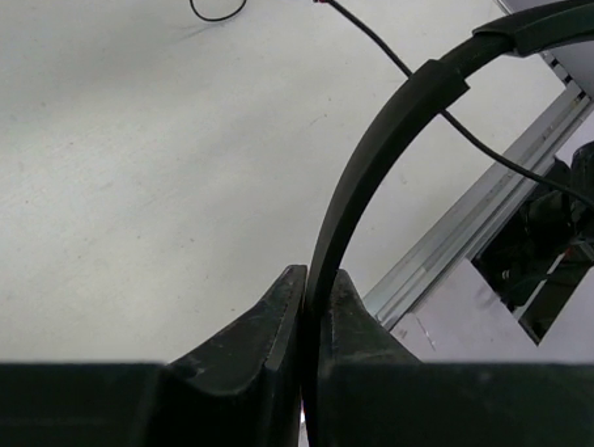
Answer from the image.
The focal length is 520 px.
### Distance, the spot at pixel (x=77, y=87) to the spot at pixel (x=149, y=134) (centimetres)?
6.8

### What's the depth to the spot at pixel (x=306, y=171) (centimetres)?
48.5

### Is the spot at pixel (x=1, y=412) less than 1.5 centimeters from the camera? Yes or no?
No.

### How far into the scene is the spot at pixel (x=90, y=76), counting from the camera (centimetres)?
44.3

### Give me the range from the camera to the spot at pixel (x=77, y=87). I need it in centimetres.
43.7

